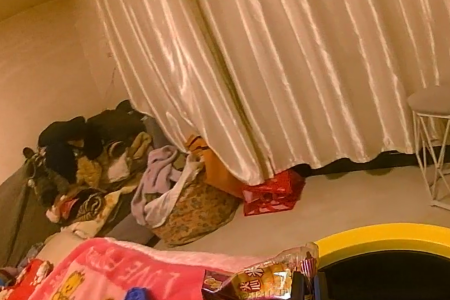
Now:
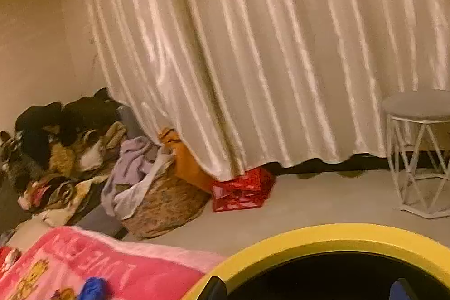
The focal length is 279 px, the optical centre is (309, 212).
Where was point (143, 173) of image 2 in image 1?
[172, 182]
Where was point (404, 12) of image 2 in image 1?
[420, 7]
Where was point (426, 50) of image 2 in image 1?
[445, 44]
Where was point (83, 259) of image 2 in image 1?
[122, 270]
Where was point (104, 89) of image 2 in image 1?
[127, 101]
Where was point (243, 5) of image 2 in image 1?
[260, 10]
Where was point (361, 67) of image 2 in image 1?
[383, 65]
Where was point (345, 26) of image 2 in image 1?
[363, 25]
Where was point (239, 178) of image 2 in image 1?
[269, 181]
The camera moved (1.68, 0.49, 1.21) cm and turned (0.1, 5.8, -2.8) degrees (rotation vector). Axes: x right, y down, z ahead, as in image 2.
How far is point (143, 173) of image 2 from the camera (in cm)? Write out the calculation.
Match in image 1: (172, 182)
Lens distortion: too large to triangulate
Depth by eye ≈ 131.3 cm
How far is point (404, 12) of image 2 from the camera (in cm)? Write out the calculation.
Match in image 1: (420, 7)
Lens distortion: too large to triangulate
Depth by eye ≈ 87.4 cm
